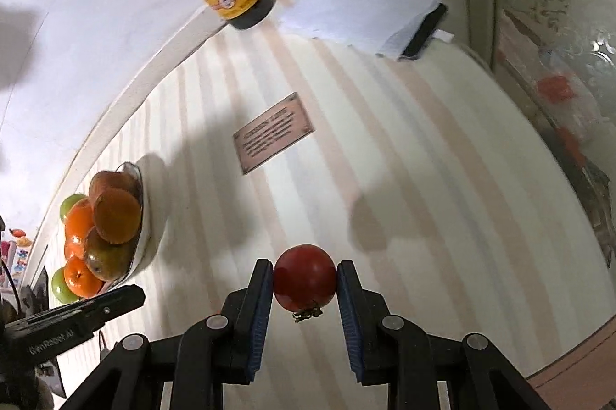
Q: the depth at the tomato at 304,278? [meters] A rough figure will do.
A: 0.11 m.
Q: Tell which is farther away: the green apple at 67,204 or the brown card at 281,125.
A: The green apple.
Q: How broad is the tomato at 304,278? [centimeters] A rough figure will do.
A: 3 cm.
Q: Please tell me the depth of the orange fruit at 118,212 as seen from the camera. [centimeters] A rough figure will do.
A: 23 cm.
